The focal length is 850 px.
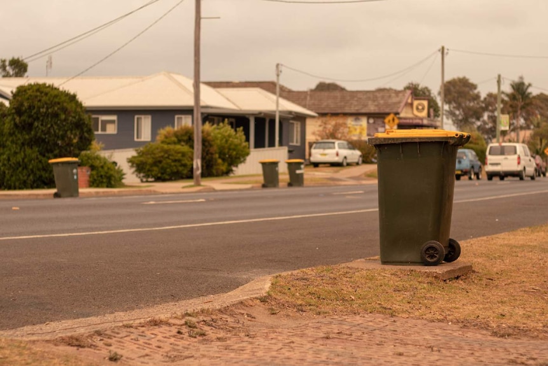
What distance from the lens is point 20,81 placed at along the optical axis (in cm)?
5422

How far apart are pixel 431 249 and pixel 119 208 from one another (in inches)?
434

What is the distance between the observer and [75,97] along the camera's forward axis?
29.2 meters

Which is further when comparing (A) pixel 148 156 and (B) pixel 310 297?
(A) pixel 148 156

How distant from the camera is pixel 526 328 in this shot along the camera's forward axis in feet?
22.4

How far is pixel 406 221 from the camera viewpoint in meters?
9.30

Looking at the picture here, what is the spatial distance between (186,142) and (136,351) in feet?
106

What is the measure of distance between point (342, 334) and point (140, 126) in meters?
42.2

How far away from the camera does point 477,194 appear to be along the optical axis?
27250 millimetres

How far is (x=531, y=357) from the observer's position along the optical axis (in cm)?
569

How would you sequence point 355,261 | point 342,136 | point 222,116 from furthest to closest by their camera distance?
1. point 342,136
2. point 222,116
3. point 355,261

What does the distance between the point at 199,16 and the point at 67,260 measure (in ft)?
75.2

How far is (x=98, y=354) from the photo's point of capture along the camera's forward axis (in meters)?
5.34

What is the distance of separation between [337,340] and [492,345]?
114 cm

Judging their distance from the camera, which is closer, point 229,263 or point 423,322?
point 423,322

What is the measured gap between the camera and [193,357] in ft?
17.8

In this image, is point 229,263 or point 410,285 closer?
point 410,285

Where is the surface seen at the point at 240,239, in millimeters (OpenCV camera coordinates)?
(-512, 858, 13016)

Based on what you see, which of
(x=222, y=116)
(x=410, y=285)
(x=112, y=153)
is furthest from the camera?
(x=222, y=116)

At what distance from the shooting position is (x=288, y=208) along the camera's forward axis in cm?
1989

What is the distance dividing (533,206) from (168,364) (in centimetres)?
1820

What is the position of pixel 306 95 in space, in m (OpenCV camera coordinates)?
(2.82, -7.57, 73.25)

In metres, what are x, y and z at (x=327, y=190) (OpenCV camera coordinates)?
(1.85, 0.24, 29.58)
